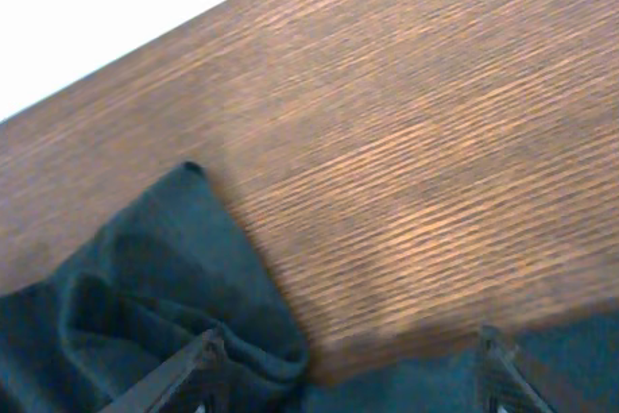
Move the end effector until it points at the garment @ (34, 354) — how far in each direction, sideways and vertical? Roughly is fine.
left 12 centimetres; down 5 centimetres

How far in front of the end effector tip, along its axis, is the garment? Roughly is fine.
5 centimetres

